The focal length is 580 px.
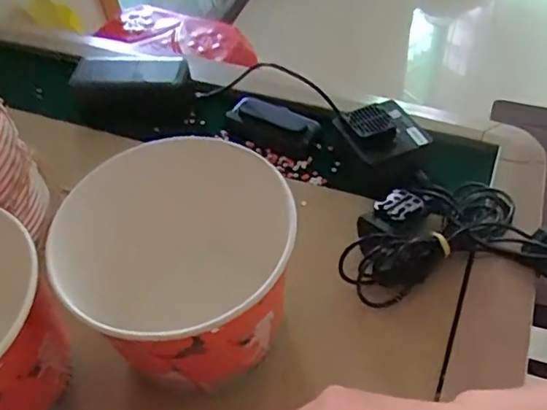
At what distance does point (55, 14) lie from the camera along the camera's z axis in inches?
48.22

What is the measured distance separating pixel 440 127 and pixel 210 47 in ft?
1.891

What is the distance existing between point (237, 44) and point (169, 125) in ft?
1.383

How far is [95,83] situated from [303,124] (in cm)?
25.5

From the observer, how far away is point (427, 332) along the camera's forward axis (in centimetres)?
48.2

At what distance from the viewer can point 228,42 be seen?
3.469 ft

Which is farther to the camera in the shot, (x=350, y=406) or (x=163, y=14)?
(x=163, y=14)

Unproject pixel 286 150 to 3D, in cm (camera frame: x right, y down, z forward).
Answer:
(1.4, -5.8, 61.4)

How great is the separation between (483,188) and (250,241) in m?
0.235

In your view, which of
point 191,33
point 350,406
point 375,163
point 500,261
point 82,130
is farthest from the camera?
point 191,33

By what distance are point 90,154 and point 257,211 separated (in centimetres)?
26.8

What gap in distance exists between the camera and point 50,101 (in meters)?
0.723

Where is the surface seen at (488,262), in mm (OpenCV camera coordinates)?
(183, 49, 495)

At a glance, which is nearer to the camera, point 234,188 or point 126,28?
point 234,188

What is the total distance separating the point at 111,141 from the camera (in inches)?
25.17

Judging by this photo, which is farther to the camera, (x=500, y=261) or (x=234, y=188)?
(x=500, y=261)

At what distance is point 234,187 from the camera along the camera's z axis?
43.7 centimetres

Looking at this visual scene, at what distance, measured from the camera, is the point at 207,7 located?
7.029 ft

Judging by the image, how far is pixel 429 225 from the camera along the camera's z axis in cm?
49.4

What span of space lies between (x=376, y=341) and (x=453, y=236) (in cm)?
10.9

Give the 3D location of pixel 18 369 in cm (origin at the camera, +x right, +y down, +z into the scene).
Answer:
(-16.1, 10.4, 36.5)

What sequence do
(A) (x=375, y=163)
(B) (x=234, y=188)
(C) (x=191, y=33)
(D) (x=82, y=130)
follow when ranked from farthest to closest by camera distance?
(C) (x=191, y=33)
(D) (x=82, y=130)
(A) (x=375, y=163)
(B) (x=234, y=188)

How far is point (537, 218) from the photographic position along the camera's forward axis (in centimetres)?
57.4
